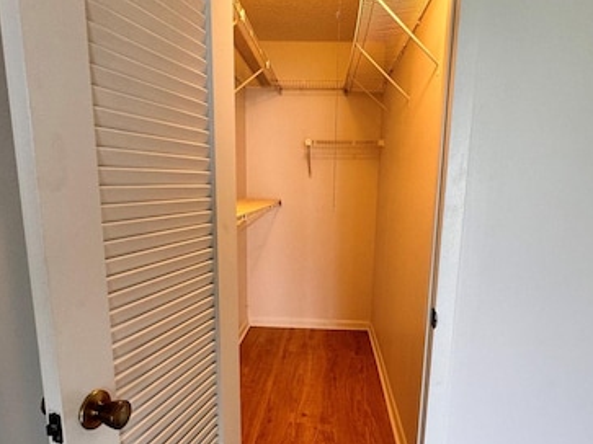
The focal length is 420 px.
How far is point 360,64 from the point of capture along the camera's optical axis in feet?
9.95

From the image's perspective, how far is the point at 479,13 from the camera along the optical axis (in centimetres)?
115

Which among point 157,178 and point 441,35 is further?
point 441,35

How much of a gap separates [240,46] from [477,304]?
1955mm

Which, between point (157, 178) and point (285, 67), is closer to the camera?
point (157, 178)

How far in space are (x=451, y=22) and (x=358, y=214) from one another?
8.55 feet

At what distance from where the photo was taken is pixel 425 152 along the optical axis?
6.41 ft

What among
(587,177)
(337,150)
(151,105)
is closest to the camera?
(151,105)

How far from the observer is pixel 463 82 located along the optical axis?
116 cm

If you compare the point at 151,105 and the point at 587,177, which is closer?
the point at 151,105

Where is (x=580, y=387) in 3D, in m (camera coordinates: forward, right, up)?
(1.20, 0.88, -0.52)

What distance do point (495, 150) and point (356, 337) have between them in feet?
9.15

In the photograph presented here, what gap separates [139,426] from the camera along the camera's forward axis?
0.83 meters

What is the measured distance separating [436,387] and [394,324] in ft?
4.35

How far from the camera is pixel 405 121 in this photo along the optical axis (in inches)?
100

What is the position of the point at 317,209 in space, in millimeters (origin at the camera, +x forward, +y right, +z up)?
(3797, 201, 82)

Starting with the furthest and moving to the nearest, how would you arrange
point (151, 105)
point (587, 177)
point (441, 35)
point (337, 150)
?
1. point (337, 150)
2. point (441, 35)
3. point (587, 177)
4. point (151, 105)

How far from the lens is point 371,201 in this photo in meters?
3.75

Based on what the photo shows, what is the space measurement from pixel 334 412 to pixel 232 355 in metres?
1.44

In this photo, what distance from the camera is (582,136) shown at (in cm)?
115

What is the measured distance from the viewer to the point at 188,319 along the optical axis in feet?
3.33

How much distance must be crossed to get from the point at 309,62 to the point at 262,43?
41cm

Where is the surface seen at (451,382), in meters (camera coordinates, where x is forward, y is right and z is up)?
(1.24, 0.49, -0.51)
